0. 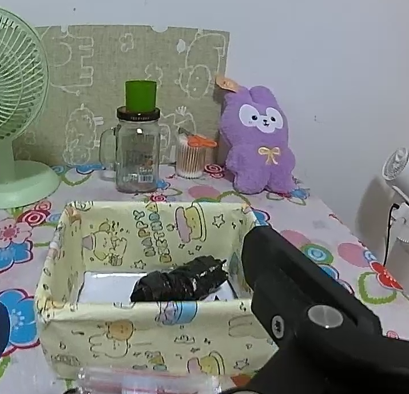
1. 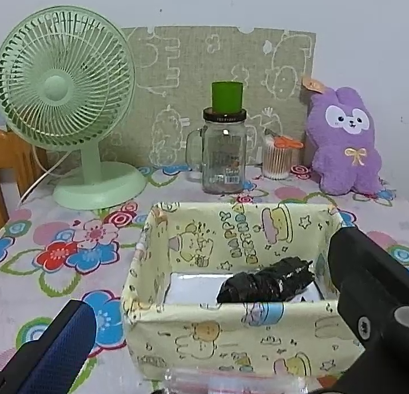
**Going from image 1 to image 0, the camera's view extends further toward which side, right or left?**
Right.

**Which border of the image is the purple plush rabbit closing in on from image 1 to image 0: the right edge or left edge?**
Left edge.

